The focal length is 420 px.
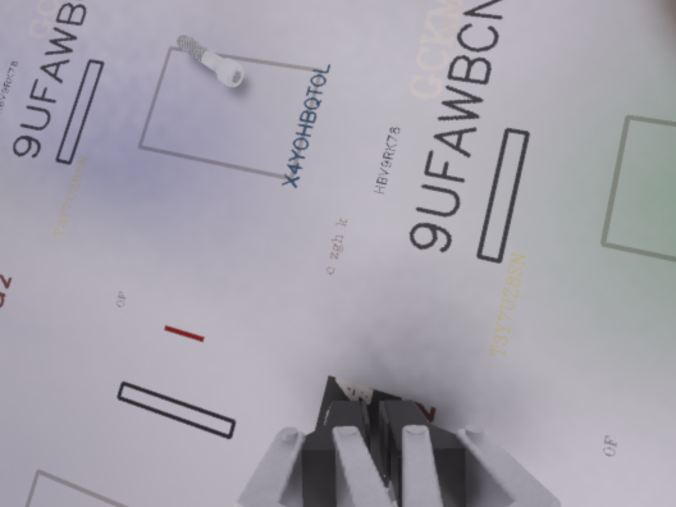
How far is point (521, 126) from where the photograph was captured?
0.15 m

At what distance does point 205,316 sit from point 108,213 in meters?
0.06

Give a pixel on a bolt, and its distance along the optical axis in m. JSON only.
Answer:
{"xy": [214, 63], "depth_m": 0.161}

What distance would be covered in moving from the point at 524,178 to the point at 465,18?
0.210 ft

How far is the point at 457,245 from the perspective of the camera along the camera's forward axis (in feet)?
0.48

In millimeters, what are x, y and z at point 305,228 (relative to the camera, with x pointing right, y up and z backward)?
(-12, 9, -155)

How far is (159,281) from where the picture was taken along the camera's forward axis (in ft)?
0.53

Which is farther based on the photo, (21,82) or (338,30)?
(21,82)

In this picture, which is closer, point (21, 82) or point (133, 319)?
point (133, 319)

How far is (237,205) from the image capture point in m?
0.16

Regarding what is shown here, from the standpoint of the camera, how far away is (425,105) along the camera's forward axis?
15.3 centimetres

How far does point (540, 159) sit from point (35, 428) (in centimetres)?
21.1

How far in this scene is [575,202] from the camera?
0.14 metres

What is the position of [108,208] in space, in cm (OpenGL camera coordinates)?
(-9.3, 1.9, -16.9)

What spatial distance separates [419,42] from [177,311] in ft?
0.45

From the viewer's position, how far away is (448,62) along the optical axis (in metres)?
0.15

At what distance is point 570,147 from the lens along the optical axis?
143 millimetres
